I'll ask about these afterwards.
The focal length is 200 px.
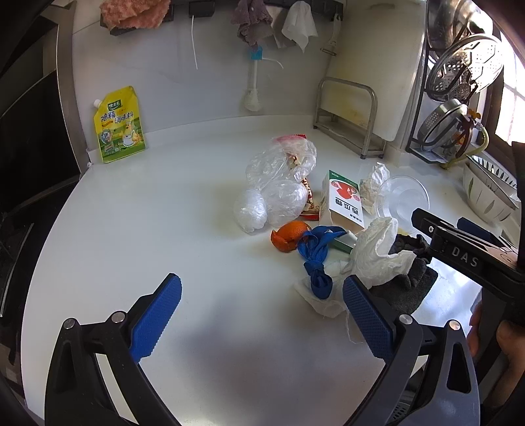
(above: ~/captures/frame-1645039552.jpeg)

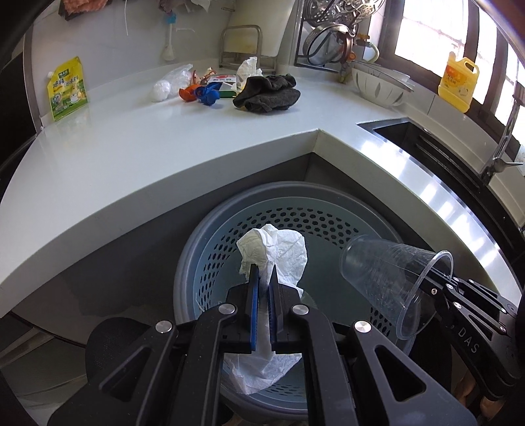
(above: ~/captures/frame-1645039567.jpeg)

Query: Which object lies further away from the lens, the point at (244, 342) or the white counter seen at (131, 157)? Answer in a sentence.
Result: Looking at the point at (244, 342) and the white counter seen at (131, 157), the one further back is the white counter seen at (131, 157).
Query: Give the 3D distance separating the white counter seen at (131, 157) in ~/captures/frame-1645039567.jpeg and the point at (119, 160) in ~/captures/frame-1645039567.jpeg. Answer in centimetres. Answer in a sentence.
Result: A straight line from the white counter seen at (131, 157) in ~/captures/frame-1645039567.jpeg to the point at (119, 160) in ~/captures/frame-1645039567.jpeg would be 1.4 cm long.
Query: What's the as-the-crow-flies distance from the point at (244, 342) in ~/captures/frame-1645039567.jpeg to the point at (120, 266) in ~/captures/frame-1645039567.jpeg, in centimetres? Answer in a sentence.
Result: The point at (120, 266) in ~/captures/frame-1645039567.jpeg lies at a distance from the point at (244, 342) in ~/captures/frame-1645039567.jpeg of about 17.1 cm.
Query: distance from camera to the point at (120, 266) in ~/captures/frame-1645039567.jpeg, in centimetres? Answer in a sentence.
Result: The distance between the lens and the point at (120, 266) in ~/captures/frame-1645039567.jpeg is 16.5 cm.
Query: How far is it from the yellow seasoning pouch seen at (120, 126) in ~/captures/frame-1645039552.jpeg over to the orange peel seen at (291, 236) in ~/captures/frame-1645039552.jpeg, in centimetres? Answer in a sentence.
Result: The orange peel seen at (291, 236) in ~/captures/frame-1645039552.jpeg lies at a distance from the yellow seasoning pouch seen at (120, 126) in ~/captures/frame-1645039552.jpeg of about 47.5 cm.
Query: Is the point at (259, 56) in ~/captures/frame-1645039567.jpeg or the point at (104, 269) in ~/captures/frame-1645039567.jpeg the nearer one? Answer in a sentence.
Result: Of the point at (104, 269) in ~/captures/frame-1645039567.jpeg and the point at (259, 56) in ~/captures/frame-1645039567.jpeg, the one nearer the lens is the point at (104, 269) in ~/captures/frame-1645039567.jpeg.
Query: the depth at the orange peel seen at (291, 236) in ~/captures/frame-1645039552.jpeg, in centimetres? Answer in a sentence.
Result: From the lens, the orange peel seen at (291, 236) in ~/captures/frame-1645039552.jpeg is about 19.8 cm away.
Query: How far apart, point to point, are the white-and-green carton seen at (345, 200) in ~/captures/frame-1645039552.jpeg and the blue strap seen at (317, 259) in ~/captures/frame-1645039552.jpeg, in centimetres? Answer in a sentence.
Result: A string stretched from the white-and-green carton seen at (345, 200) in ~/captures/frame-1645039552.jpeg to the blue strap seen at (317, 259) in ~/captures/frame-1645039552.jpeg would measure 9.0 cm.
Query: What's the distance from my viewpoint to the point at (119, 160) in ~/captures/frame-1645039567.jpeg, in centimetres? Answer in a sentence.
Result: The distance from the camera to the point at (119, 160) in ~/captures/frame-1645039567.jpeg is 15.5 cm.
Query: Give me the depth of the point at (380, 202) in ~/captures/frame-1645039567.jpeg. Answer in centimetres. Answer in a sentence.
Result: The depth of the point at (380, 202) in ~/captures/frame-1645039567.jpeg is 22.0 cm.
